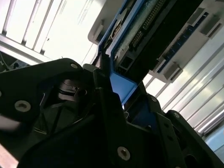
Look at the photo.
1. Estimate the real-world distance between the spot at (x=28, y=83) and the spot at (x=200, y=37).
34.9 centimetres
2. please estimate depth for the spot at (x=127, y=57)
11.5 centimetres
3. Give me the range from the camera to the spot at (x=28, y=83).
7.6 centimetres
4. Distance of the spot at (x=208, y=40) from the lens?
34.8 centimetres
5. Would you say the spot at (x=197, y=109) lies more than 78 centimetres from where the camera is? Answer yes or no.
no
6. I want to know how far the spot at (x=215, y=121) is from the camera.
46.3 centimetres
